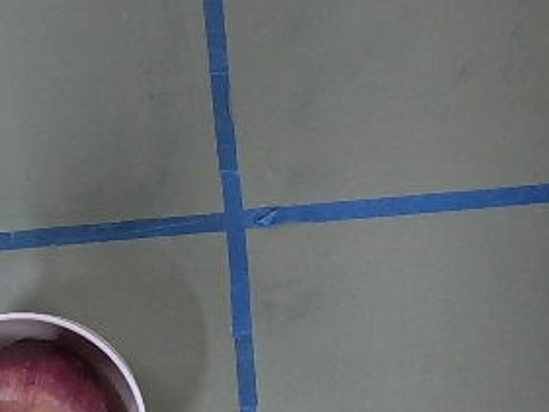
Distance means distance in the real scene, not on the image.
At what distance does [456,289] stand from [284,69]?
0.14 m

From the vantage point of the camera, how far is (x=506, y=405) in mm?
482

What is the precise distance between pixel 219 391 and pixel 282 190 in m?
0.11

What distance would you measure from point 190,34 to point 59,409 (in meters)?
0.20

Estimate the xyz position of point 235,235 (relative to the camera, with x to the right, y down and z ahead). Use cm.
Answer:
(-2.0, 1.5, 47.4)

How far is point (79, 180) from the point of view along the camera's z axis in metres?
0.47

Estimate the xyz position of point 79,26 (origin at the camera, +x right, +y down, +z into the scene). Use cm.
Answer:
(-9.9, -9.1, 46.5)

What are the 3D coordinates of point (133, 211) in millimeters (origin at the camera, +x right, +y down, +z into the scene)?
(-73, 3, 472)

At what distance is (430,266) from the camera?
1.562 ft

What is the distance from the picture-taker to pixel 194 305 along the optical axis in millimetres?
476

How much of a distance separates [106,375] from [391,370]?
0.15m

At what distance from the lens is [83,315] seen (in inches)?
18.72

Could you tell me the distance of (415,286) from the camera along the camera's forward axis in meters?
0.48

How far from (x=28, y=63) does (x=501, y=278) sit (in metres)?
0.27

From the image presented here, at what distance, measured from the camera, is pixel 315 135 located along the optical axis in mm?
471

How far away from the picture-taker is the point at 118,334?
0.48 meters

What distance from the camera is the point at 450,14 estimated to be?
469 millimetres

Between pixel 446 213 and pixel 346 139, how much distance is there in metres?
0.06
